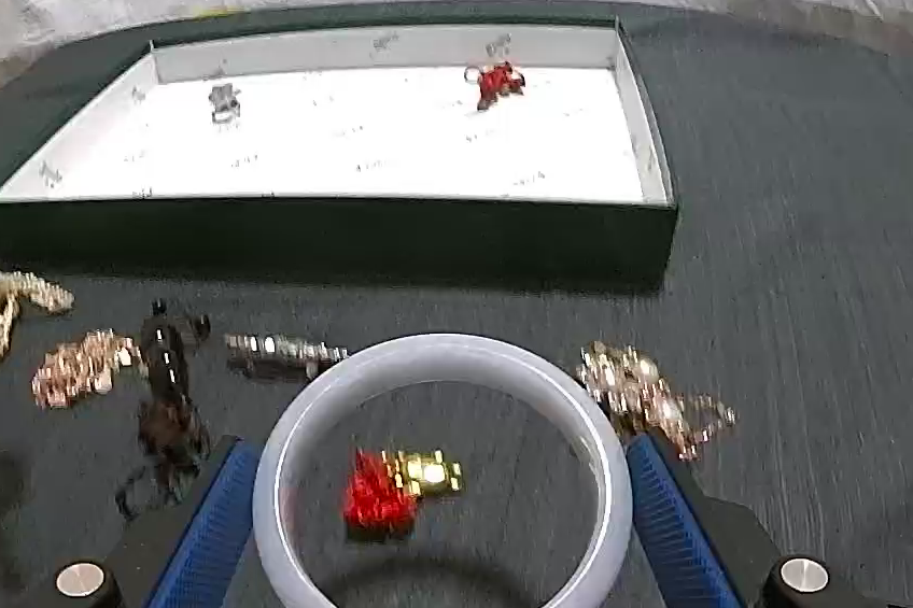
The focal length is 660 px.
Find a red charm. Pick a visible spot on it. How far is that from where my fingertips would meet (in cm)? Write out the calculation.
Where the fingertips would meet: pixel (448, 461), depth ~ 12.9 cm
Red charm: pixel (382, 511), depth ~ 17.0 cm
Forward = object depth - fingertip depth = 17.0 - 12.9 = 4.1 cm
Right of the fingertips ~ -1.7 cm
Down from the fingertips ~ 2.6 cm
Total distance = sqrt(forward**2 + right**2 + down**2) = sqrt(4.1**2 + (-1.7)**2 + 2.6**2) = 5.1 cm
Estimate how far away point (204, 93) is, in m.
0.418
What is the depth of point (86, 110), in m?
0.363
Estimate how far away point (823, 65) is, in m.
0.442
